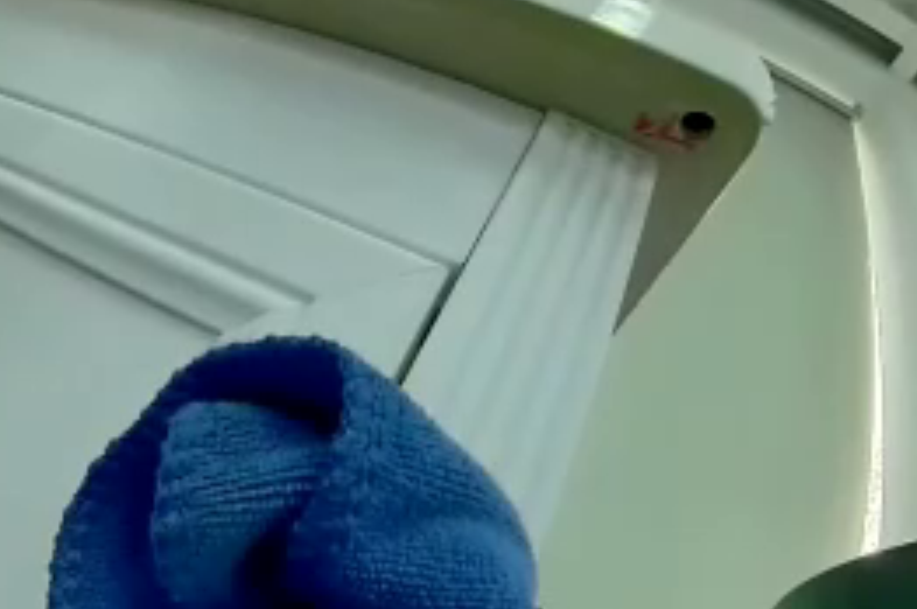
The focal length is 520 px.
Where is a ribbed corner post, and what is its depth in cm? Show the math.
Pixel: (544, 285)
Edges: (445, 297), (607, 351)
Apparent span = sqrt((607 - 445)^2 + (351 - 297)^2) = 171 px
Real span: about 5.3 cm
Distance from the camera = focal length * real span / apparent span = 520 * 5.3 / 171 = 16.1 cm
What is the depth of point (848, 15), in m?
1.59
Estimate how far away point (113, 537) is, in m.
0.09
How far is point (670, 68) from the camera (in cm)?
17.9
